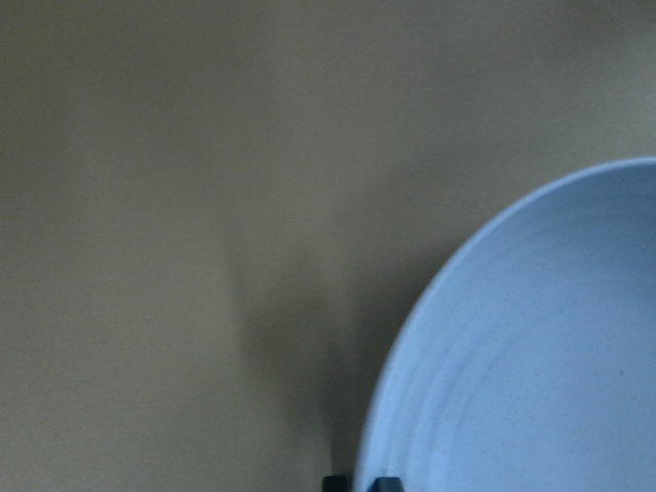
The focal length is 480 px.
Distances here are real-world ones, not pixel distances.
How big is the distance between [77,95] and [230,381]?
0.099 m

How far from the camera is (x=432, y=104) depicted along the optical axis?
6.42 inches

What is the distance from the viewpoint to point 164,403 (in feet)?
0.489

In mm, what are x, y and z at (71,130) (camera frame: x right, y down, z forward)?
(-77, -35, 142)

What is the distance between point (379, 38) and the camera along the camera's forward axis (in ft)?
0.521

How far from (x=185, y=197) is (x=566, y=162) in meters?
0.135

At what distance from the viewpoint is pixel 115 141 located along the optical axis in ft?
0.473

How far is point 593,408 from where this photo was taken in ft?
0.553

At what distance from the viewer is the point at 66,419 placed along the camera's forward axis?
144 mm

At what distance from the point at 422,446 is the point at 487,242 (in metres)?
0.070

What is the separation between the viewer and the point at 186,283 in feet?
0.490

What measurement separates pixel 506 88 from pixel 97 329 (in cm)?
15.8

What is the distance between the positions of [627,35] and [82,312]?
8.40 inches

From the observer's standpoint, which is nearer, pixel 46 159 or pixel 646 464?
pixel 46 159

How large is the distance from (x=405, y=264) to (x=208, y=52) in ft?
0.306

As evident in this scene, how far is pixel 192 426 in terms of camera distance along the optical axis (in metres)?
0.151

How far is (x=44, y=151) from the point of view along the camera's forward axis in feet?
0.461

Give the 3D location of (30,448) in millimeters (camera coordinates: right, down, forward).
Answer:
(-89, 60, 142)

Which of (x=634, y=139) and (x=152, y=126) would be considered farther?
(x=634, y=139)

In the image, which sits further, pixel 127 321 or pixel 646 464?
pixel 646 464

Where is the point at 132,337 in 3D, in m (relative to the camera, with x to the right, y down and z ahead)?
(-0.060, 0.027, 0.147)
